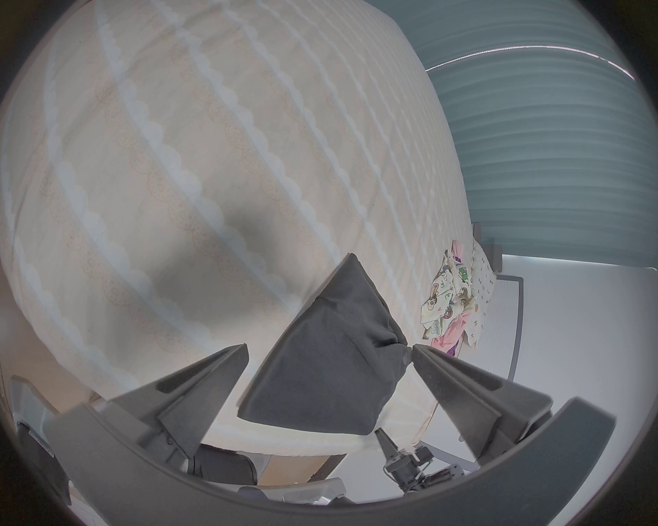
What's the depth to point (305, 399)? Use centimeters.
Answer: The camera is 18.4cm from point (305, 399).
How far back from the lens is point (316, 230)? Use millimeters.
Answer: Somewhere near 192mm.
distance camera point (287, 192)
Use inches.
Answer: I'd estimate 6.5in.
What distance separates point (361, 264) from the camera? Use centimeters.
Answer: Roughly 24.7cm from the viewpoint.
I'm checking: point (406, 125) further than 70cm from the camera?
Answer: Nope
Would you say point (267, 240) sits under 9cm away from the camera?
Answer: Nope
